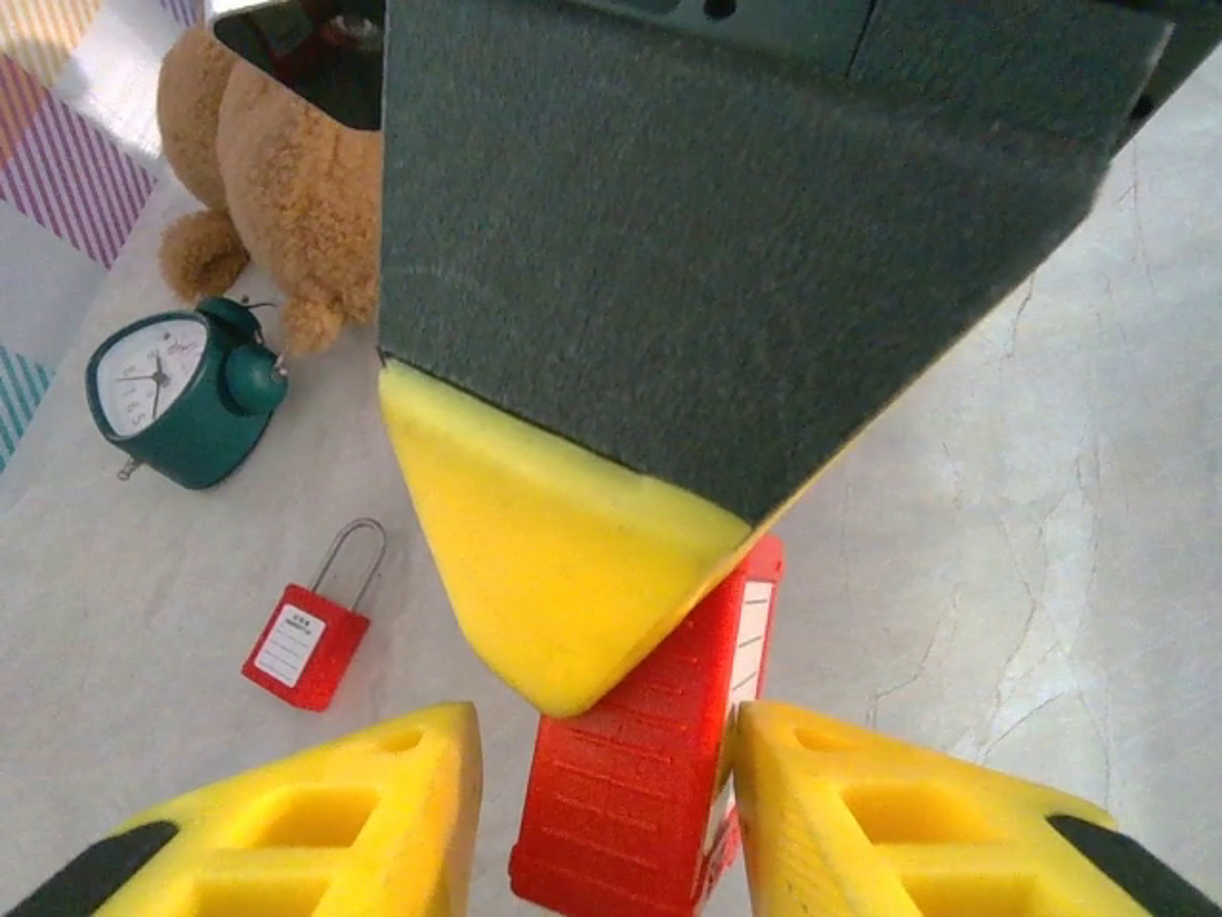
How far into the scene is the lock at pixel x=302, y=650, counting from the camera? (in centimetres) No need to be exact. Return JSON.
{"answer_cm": 33}
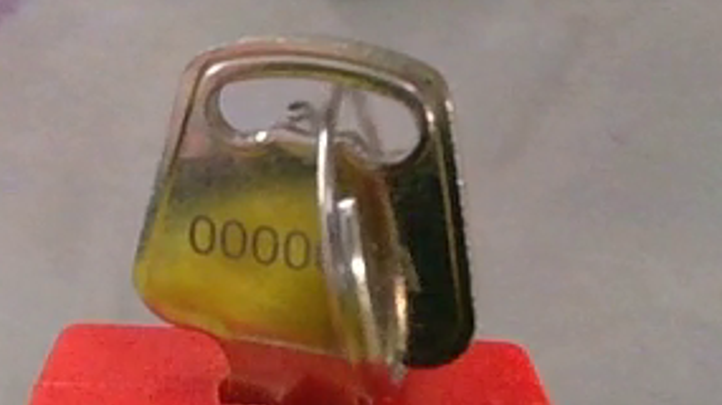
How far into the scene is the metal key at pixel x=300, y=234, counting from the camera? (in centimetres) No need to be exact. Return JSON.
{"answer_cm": 7}
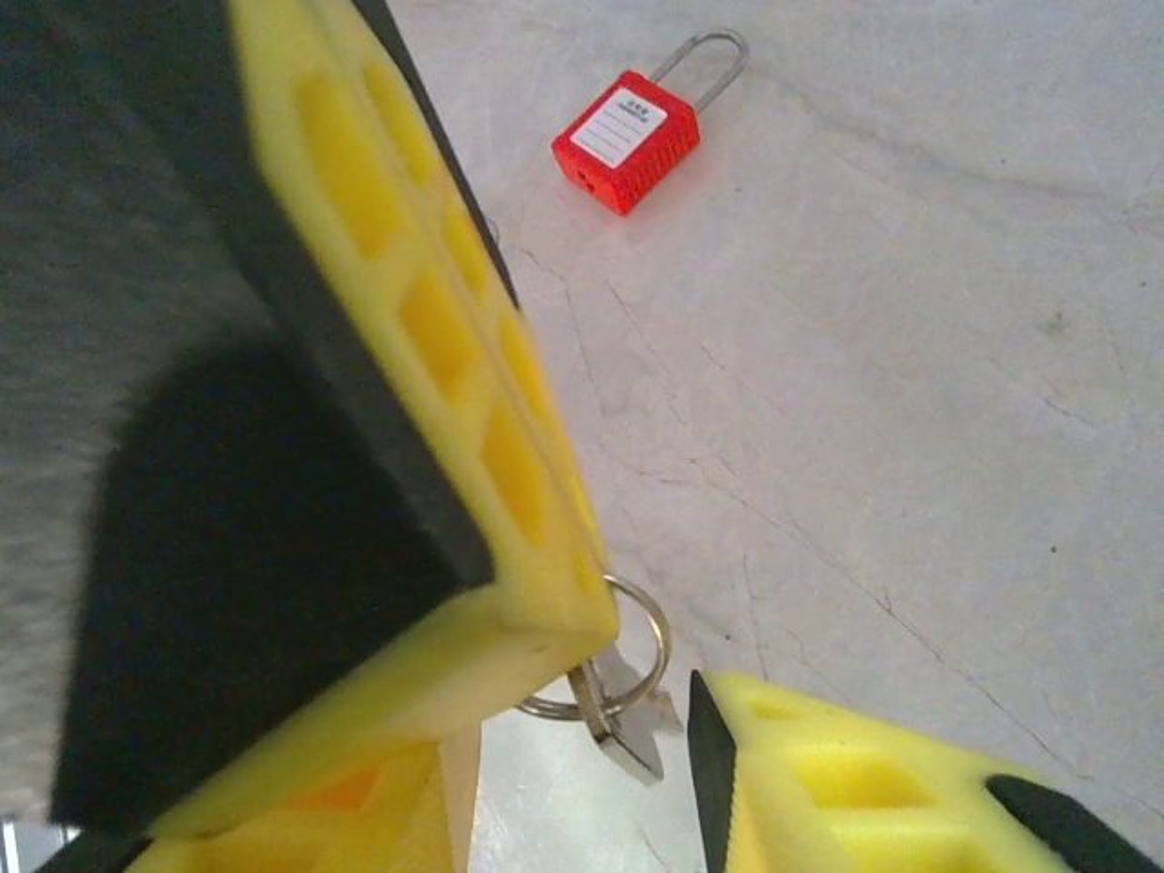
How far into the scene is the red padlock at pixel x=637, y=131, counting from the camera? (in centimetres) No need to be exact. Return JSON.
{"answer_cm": 27}
